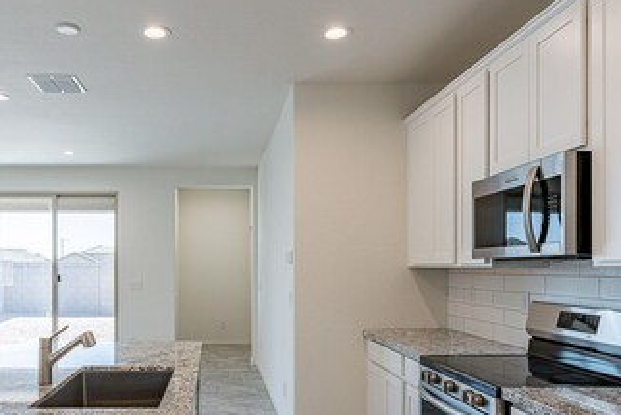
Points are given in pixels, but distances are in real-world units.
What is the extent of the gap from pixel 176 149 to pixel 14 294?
10.3 feet

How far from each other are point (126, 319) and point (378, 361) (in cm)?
434

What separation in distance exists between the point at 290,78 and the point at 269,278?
244cm

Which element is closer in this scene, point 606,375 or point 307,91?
point 606,375

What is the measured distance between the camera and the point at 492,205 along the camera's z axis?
114 inches

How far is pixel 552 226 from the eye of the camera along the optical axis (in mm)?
2318

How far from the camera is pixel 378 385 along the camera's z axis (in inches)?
141

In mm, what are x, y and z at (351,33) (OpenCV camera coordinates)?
(209, -991, 3345)

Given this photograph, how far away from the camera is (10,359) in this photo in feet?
7.69

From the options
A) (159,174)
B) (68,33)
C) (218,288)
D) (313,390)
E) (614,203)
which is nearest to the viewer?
(614,203)

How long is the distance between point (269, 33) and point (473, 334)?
2.28 m

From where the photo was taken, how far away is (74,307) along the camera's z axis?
681cm

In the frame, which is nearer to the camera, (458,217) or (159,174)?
(458,217)

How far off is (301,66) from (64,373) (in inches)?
100

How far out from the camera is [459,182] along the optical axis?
3317 millimetres

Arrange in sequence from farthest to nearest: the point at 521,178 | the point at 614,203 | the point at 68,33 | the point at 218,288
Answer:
the point at 218,288, the point at 68,33, the point at 521,178, the point at 614,203

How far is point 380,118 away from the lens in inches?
164

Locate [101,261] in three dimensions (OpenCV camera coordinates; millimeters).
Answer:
(-2877, 737, 6987)

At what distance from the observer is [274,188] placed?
5.29m

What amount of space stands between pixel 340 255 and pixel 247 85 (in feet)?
4.71

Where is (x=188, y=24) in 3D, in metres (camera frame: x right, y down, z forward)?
(-0.70, -1.01, 3.06)

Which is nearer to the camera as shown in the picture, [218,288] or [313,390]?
[313,390]

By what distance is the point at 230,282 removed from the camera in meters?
8.82
